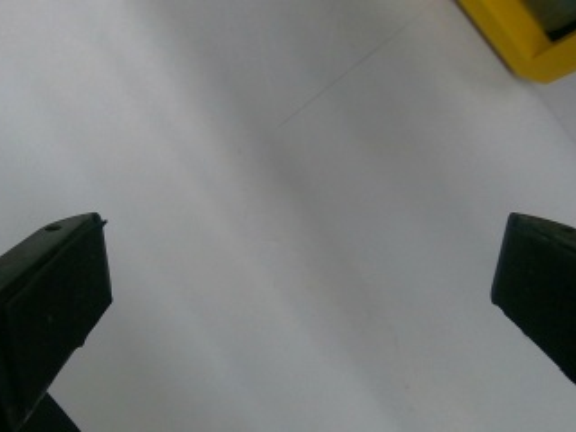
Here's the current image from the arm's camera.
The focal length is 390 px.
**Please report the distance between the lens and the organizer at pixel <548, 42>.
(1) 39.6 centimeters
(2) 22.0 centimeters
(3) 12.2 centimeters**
2

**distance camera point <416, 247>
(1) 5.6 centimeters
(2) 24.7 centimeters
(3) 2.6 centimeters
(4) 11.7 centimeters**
2

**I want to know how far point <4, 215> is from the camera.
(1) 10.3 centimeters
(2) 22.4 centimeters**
2

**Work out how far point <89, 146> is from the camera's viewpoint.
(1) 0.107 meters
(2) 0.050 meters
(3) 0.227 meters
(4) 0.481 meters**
3

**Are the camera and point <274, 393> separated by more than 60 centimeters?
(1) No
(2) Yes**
1

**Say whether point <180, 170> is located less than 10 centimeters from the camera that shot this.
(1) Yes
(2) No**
2

